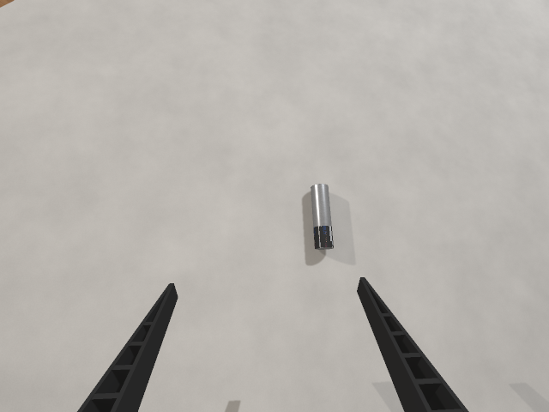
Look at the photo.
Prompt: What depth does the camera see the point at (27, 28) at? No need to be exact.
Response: Around 27 cm

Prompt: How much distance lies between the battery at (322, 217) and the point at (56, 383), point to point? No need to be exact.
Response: Around 26 cm

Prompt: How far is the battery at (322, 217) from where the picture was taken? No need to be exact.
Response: Around 23 cm

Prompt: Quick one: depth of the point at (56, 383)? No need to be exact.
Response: Around 19 cm

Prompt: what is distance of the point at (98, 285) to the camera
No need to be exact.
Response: Around 21 cm

